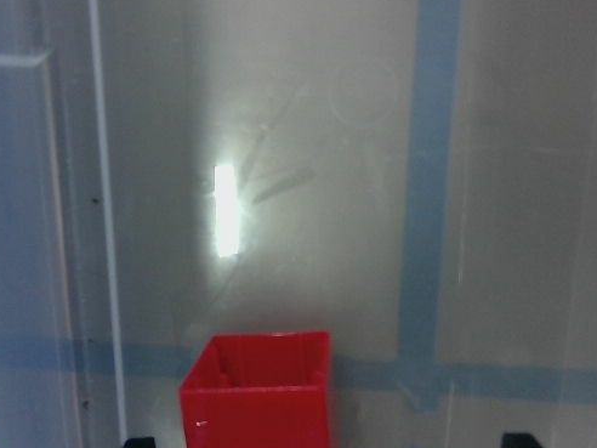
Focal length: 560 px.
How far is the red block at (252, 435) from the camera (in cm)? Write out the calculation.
True span ≈ 3.0 cm
Edges: (185, 437), (330, 433)
Apparent span = sqrt((330 - 185)^2 + (437 - 433)^2) = 145 px
Distance = focal length * true span / apparent span = 560 * 3.0 / 145 = 11.6 cm
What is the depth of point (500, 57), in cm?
13.0
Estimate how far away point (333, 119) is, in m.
0.137
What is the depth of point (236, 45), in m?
0.135
